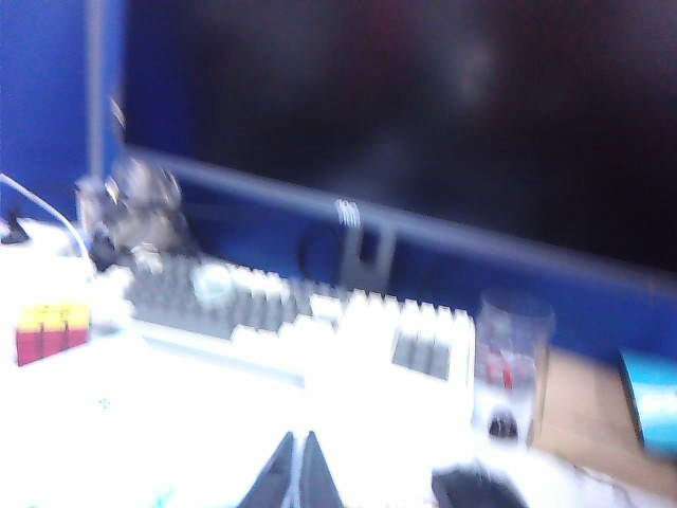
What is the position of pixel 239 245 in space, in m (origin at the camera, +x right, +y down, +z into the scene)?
(-0.154, -0.011, 0.706)

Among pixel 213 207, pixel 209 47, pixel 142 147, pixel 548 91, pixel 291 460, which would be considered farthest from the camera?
pixel 213 207

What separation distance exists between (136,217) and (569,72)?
0.53 metres

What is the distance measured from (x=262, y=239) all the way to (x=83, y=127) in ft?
1.19

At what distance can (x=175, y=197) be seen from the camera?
658mm

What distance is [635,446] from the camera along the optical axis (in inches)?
17.26

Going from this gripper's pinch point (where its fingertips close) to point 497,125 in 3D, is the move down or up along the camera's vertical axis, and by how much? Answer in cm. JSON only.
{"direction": "up", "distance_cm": 15.3}

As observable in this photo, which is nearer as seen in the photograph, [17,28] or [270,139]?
[270,139]

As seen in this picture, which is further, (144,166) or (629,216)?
(144,166)

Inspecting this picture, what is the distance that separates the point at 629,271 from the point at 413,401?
23.2 cm

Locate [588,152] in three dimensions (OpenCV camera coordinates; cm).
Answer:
(21.3, -8.7, 42.2)

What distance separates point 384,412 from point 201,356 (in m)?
0.20

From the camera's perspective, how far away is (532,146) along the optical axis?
435 millimetres

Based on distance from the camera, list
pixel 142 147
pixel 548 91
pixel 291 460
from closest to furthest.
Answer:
pixel 291 460 → pixel 548 91 → pixel 142 147

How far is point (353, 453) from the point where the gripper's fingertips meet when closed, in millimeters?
345

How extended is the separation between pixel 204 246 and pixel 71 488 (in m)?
0.45

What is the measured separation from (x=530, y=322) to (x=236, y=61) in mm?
426

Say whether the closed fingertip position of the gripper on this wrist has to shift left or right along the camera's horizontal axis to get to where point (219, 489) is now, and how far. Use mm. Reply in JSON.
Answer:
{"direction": "left", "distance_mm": 79}

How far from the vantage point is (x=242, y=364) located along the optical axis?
0.49 metres

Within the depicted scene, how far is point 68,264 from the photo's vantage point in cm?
66.6

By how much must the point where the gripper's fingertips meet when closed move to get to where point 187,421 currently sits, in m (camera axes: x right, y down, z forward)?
(-0.109, 0.090, 0.268)

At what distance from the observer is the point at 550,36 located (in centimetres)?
40.7

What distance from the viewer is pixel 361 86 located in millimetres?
471

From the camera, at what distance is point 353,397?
1.473 ft

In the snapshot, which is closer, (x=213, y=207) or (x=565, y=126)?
(x=565, y=126)

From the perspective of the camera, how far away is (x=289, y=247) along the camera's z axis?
2.232 feet

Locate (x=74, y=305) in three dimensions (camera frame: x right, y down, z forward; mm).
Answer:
(-263, 51, 471)
